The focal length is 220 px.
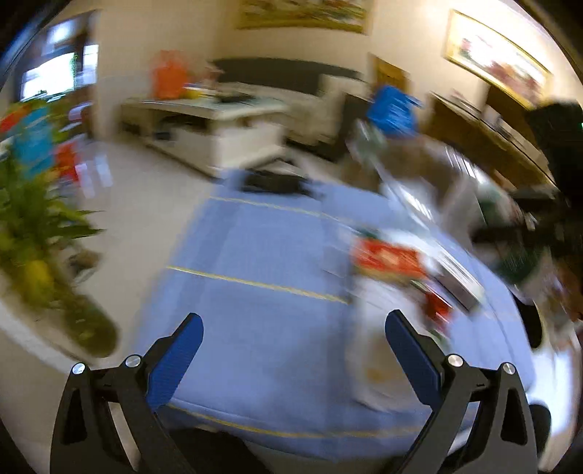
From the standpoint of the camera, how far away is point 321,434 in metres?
0.150

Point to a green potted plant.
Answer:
(40, 226)

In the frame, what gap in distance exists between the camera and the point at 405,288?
256mm

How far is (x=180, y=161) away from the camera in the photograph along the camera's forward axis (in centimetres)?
139.3

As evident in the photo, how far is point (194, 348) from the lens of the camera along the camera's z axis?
0.307 ft

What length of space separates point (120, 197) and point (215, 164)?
2.142 ft

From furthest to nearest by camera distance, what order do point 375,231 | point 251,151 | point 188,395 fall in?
point 251,151 → point 375,231 → point 188,395

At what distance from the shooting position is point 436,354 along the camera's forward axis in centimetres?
6.7

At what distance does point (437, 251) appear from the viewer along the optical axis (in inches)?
12.54

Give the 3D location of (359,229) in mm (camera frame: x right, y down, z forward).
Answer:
(110, -37, 360)

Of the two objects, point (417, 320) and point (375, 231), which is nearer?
point (417, 320)

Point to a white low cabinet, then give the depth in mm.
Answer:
(218,124), 1046 mm

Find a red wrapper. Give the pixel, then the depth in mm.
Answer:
(386, 259), 281 mm

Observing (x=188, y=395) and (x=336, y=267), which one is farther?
(x=336, y=267)

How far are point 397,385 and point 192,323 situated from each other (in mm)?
210

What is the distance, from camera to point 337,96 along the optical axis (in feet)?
4.386

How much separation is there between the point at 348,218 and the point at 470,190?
0.265 meters

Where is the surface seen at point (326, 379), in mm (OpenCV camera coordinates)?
(32, 123, 190)

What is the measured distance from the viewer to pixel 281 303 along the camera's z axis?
0.797 feet

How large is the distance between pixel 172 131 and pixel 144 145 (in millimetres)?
653

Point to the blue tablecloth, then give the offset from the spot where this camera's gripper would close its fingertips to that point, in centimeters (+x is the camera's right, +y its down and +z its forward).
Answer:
[255,248], offset (-5.0, -3.9, 16.3)
